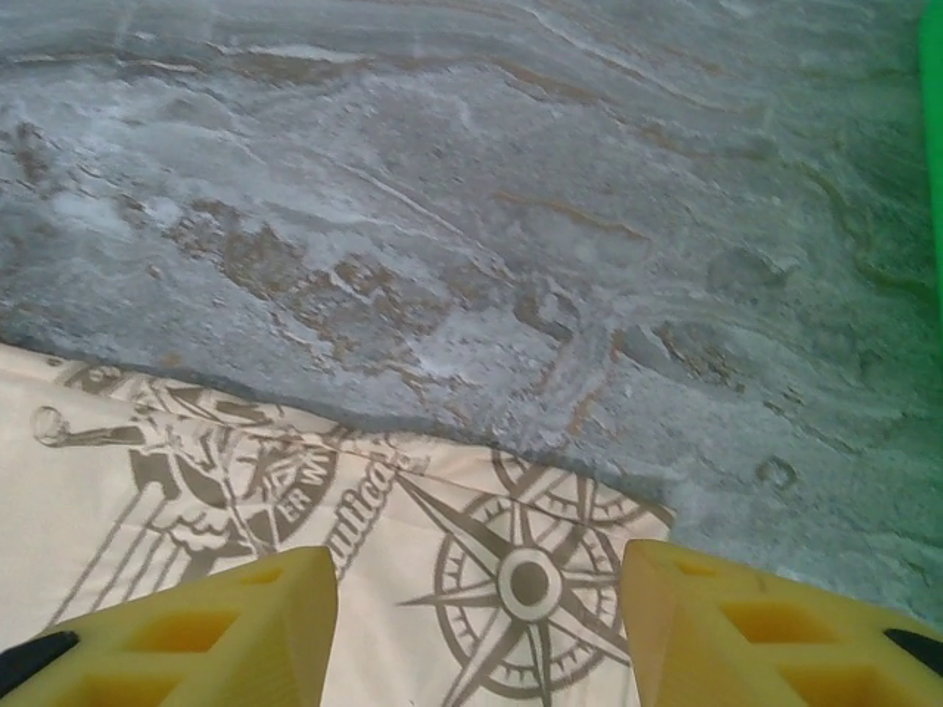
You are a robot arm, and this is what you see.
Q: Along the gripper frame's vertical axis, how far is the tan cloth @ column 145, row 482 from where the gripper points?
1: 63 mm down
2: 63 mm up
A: 1: 63 mm down
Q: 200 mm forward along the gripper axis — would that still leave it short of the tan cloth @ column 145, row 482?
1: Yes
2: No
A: 2: No
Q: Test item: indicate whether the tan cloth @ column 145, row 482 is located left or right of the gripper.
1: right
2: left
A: 2: left
